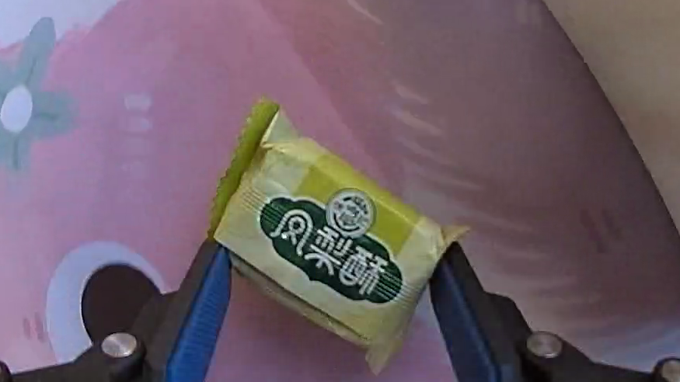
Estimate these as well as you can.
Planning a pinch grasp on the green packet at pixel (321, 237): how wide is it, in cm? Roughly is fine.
That'd be about 4cm.

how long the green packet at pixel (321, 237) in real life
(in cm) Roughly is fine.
Around 6cm, longest side.

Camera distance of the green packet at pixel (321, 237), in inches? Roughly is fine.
Close to 4in.

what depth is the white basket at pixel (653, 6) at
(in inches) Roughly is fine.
The camera is 3in from the white basket at pixel (653, 6).

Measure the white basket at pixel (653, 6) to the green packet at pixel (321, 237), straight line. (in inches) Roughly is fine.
My estimate is 4in.

